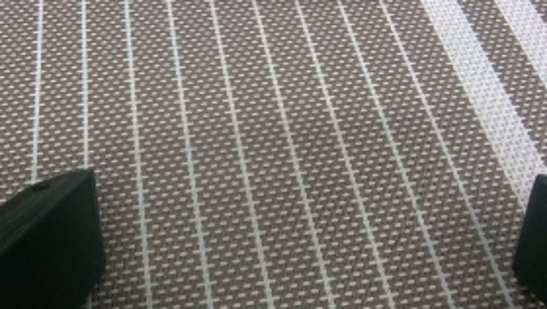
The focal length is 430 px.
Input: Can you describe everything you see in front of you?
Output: I see a woven brown and off-white surface with pale stripes running across it, filling almost the whole view. My two dark gripper fingers show at the lower left and right edges, and no separate object lies between them.
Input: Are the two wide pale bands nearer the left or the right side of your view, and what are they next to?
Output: The wide pale bands are on the right side, next to the thin pale lines.
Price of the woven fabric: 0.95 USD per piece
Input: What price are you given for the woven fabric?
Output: 0.95 USD per piece
Input: From the camera, how far is pixel (133, 141)? [cm] Digits only.
Output: 10.7
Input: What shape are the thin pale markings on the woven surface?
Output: Long, narrow lines
Input: So how far is pixel (206, 263) from the mat at (276, 165)? [cm] Digits only.
Output: 2.9
Input: What is the depth value of the mat at (276, 165)? [cm] Digits only.
Output: 10.5
Input: hey which is further back, pixel (100, 186) or pixel (28, 218)
Output: pixel (100, 186)
